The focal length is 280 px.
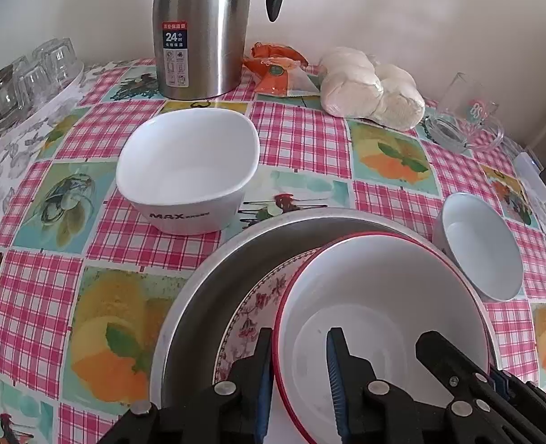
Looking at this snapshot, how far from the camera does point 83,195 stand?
0.243m

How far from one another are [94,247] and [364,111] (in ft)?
1.151

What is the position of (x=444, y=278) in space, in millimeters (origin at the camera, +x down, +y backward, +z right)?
(28, -127, 93)

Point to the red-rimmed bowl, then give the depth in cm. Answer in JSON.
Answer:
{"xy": [373, 316], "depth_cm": 15.6}

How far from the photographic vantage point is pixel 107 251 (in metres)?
0.212

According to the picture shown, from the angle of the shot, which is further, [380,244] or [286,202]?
[286,202]

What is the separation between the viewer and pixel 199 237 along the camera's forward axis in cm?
23.0

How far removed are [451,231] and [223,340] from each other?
229mm

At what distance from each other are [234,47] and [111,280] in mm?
317

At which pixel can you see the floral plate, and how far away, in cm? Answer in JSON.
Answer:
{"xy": [256, 311], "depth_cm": 14.5}

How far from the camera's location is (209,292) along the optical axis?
140mm

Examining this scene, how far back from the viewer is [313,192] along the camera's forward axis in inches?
10.67

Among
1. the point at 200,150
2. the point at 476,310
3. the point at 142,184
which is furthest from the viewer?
the point at 200,150

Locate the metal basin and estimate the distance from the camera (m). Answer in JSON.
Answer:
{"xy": [207, 302], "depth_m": 0.137}

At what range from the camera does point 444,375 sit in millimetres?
100

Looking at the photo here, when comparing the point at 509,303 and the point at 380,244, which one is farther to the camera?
the point at 509,303

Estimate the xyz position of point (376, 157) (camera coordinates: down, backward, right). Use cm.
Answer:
(-8.2, -31.4, 12.3)

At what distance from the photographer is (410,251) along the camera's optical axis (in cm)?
13.1

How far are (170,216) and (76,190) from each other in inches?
6.26

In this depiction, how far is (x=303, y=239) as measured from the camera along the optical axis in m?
0.168
